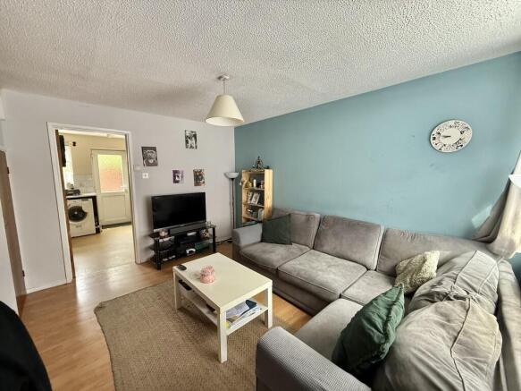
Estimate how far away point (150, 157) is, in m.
3.32
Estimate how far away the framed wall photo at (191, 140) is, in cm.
376.1
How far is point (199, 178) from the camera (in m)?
3.91
